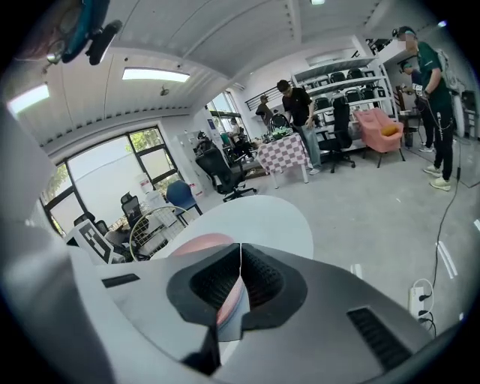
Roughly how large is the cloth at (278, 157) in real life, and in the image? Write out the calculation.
Actual size ≈ 67.2 cm
Endpoints: (260, 163), (305, 149)
Apparent size = sqrt((305 - 260)^2 + (163 - 149)^2) = 47 px
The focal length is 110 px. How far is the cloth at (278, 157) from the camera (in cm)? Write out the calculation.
Depth = focal length * actual size / apparent size = 110 * 67.2 / 47 = 157.3 cm
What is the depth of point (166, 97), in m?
2.01
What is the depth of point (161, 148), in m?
2.69
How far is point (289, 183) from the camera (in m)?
1.80
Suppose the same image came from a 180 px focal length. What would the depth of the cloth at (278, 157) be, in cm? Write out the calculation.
Depth = focal length * actual size / apparent size = 180 * 67.2 / 47 = 257.4 cm
